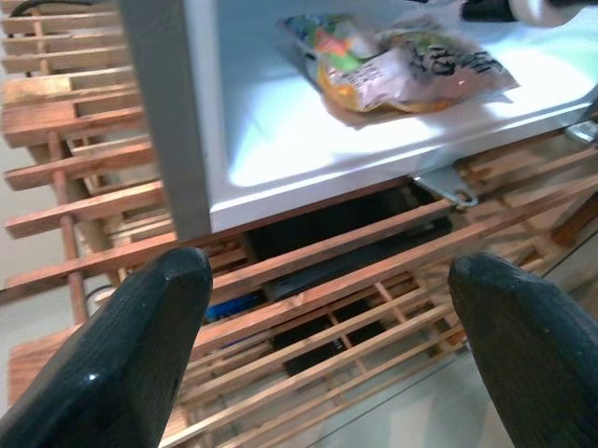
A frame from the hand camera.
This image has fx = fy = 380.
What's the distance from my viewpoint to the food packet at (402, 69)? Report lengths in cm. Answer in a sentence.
From the viewpoint of this photo, the food packet at (402, 69) is 26 cm away.
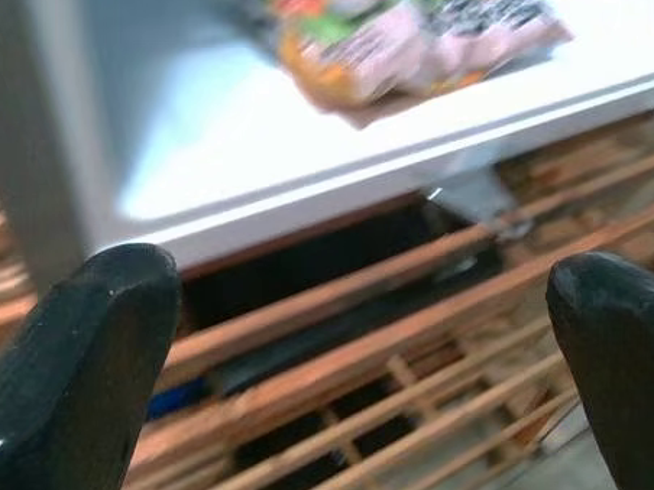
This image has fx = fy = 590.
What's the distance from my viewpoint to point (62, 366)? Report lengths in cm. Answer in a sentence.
From the viewpoint of this photo, point (62, 366) is 6 cm away.
